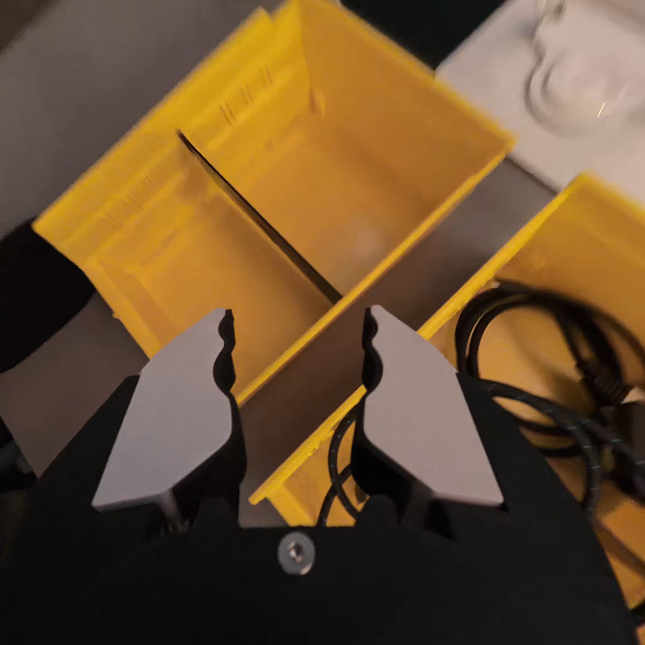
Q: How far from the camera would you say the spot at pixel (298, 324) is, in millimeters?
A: That's 307 millimeters.
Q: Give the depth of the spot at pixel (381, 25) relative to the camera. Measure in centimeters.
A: 35.5 centimeters.
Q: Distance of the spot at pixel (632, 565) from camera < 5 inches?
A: No.
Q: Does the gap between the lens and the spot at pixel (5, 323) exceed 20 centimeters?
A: Yes.
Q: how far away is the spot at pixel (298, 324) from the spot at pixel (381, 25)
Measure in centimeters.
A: Roughly 33.3 centimeters.
